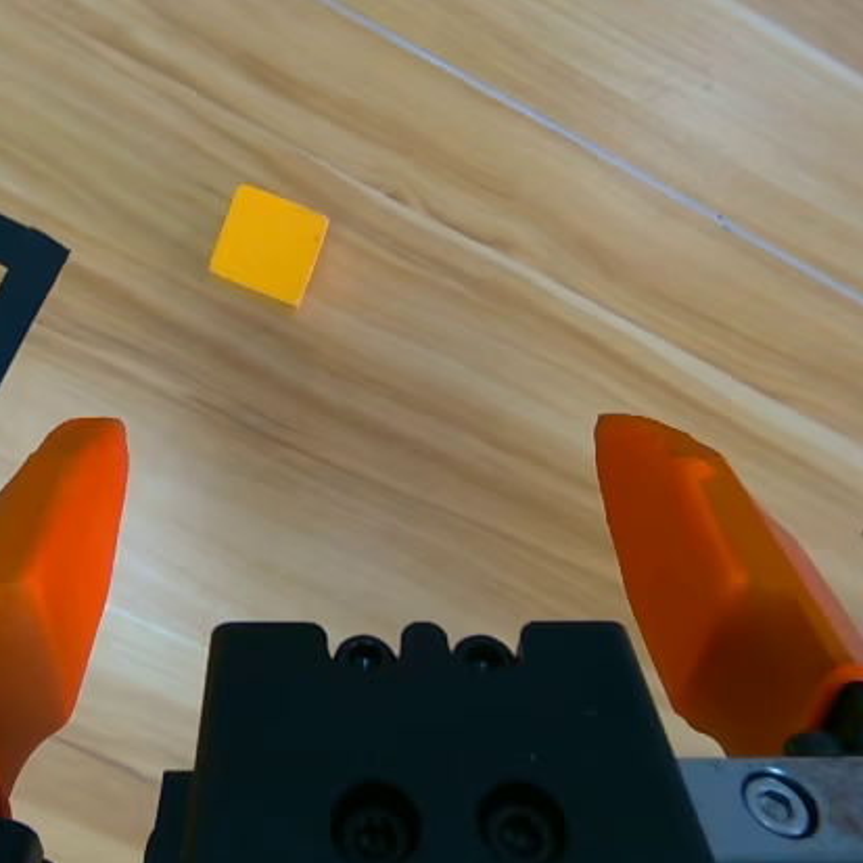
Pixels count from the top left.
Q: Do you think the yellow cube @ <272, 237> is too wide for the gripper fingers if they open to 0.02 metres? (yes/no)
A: Yes
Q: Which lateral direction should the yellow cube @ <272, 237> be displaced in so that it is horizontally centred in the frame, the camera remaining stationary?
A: Right
